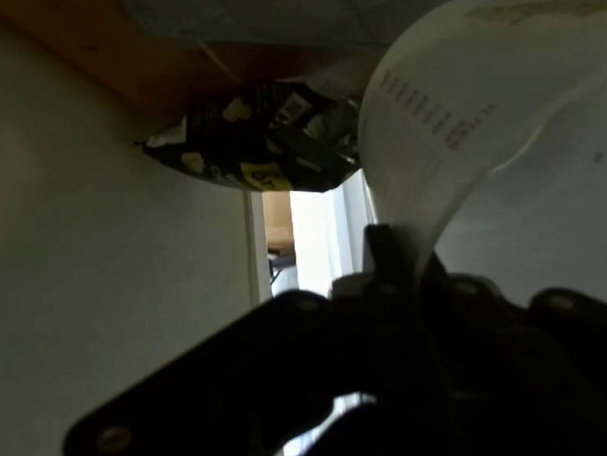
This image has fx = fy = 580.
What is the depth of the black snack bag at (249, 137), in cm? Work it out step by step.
Actual span ~ 7.7 cm
Edges: (249, 189), (250, 84)
Span in pixels = sqrt((250 - 249)**2 + (189 - 84)**2) = 105 px
Distance = focal length * actual span / span in pixels = 580 * 7.7 / 105 = 42.5 cm
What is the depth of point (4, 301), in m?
0.324
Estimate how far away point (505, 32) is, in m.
0.150
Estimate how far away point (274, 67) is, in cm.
38.8
